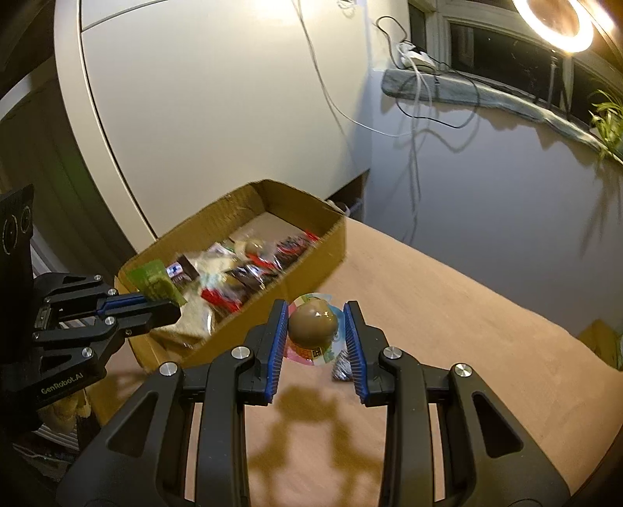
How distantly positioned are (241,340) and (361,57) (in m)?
0.67

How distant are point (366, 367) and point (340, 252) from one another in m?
0.21

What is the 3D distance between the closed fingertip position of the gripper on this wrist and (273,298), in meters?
0.09

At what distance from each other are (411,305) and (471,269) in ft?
1.89

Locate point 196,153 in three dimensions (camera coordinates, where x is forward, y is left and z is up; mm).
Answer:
(326, 181, 144)

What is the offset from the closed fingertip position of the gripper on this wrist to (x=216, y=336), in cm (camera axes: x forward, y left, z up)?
(4.5, 7.9, -3.8)

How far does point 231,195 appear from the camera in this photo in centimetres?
33.1

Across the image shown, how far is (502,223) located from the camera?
493 mm

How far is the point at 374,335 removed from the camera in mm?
91

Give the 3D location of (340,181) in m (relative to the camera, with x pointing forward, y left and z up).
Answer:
(0.654, -0.078, 0.177)

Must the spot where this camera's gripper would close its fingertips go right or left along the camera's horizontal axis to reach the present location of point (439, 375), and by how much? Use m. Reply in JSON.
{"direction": "right", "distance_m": 0.043}

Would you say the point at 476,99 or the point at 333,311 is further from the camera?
the point at 476,99

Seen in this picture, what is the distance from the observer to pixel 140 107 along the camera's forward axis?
220 mm

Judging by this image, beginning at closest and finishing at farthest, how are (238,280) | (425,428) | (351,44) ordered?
(425,428) → (238,280) → (351,44)

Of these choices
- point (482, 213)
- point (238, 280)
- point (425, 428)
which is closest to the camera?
point (425, 428)

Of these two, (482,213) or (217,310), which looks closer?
(217,310)

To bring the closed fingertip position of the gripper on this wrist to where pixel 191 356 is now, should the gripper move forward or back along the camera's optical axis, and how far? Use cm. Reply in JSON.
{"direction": "forward", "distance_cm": 3.1}

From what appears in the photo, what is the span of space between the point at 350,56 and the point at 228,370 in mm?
643

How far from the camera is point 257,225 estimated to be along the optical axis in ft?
1.16

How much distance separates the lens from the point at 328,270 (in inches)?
10.87

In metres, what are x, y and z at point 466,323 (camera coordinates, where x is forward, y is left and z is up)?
(0.208, -0.165, -0.084)

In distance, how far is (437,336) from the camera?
206 mm

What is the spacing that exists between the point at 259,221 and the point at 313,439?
0.30m

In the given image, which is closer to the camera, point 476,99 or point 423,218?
point 476,99

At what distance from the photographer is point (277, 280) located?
205 mm

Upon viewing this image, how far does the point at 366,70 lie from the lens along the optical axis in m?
0.52

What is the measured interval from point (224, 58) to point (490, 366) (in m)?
0.53
